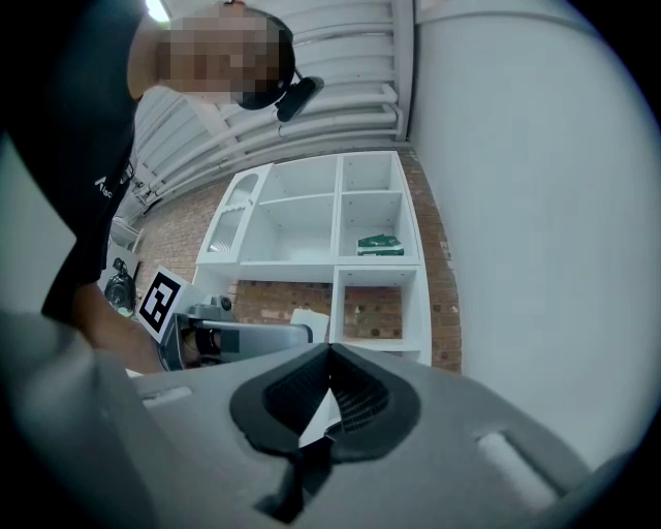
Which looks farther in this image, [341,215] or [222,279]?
[222,279]

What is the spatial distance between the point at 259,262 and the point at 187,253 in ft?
4.145

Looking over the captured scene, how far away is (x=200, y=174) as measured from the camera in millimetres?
1498

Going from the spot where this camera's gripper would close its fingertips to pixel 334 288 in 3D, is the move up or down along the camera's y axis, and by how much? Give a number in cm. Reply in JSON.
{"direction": "down", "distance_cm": 3.3}

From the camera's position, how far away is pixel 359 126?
1181mm

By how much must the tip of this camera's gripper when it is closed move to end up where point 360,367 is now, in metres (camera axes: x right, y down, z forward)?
(0.022, 0.001, -0.035)

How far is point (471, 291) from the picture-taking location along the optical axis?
1.919 feet

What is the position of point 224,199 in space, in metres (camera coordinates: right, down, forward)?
(-0.655, -0.383, 0.809)

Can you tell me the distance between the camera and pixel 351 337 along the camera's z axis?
726 millimetres

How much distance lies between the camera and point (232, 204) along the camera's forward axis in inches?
30.62

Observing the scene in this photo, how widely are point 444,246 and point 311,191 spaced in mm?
934

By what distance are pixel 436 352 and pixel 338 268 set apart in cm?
65.4

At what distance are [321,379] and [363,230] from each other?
2.698 ft

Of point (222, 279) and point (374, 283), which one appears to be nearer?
point (374, 283)

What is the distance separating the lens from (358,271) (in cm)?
52.7

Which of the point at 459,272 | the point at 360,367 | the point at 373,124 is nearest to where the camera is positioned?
the point at 360,367

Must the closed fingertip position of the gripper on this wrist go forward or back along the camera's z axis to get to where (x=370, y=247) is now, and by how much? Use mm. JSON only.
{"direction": "forward", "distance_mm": 446}

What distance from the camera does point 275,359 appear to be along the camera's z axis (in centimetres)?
7.8

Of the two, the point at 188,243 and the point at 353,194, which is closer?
the point at 353,194

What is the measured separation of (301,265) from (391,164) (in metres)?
0.746

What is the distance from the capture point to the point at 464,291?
2.117ft

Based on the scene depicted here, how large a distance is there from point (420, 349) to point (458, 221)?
28.04 inches

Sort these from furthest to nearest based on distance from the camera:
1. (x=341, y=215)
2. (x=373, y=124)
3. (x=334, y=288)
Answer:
(x=373, y=124) → (x=341, y=215) → (x=334, y=288)

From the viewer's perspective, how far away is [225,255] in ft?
2.063

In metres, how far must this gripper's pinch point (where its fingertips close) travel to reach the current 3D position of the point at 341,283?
0.475

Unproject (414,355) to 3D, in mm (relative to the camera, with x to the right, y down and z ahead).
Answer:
(272, 307, 432)

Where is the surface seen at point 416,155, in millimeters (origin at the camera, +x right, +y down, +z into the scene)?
(788, -992, 1175)
